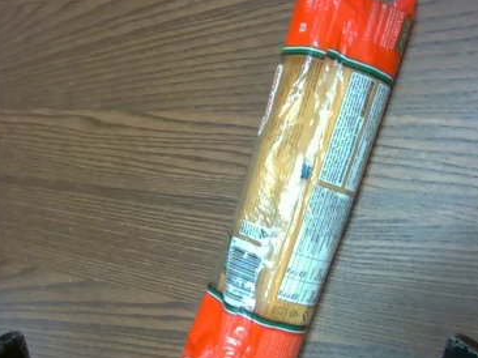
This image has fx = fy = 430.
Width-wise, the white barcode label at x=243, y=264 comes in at 25 millimeters.
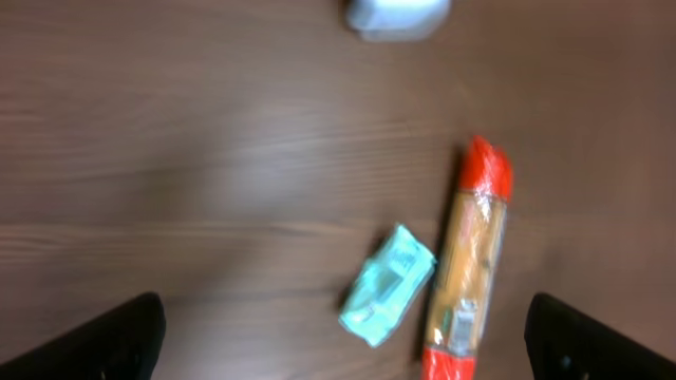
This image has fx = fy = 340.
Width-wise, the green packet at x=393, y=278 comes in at 64 millimeters.
